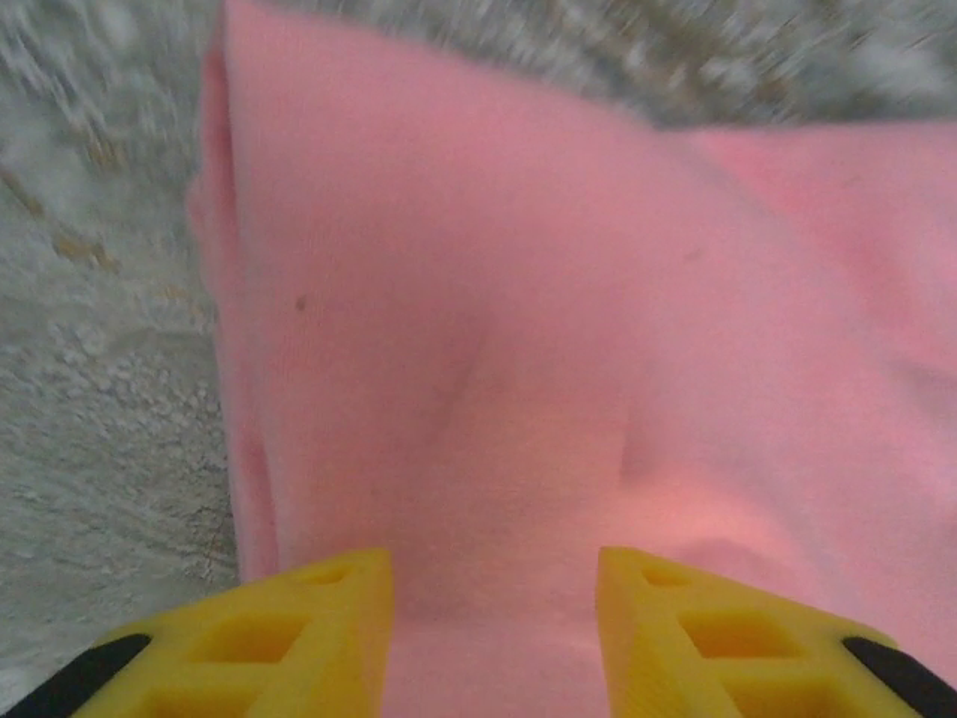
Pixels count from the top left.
| gripper approach offset of the pink cloth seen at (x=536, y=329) | 4.7 cm |
| the pink cloth sideways distance from gripper | right 0.9 cm |
| the pink cloth up/down offset (gripper frame) | up 2.3 cm |
